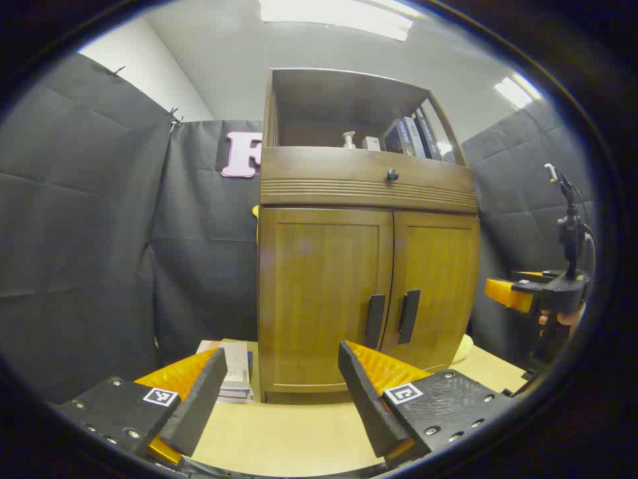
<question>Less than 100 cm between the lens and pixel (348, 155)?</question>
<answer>Yes</answer>
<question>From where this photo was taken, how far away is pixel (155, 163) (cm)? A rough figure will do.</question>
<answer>Around 80 cm</answer>
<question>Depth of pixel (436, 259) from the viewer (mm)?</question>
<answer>Around 503 mm</answer>
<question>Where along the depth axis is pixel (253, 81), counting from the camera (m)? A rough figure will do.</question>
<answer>Around 1.64 m</answer>
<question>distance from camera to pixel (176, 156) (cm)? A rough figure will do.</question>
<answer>Around 91 cm</answer>
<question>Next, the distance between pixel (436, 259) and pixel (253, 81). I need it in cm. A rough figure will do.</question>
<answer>Around 252 cm</answer>
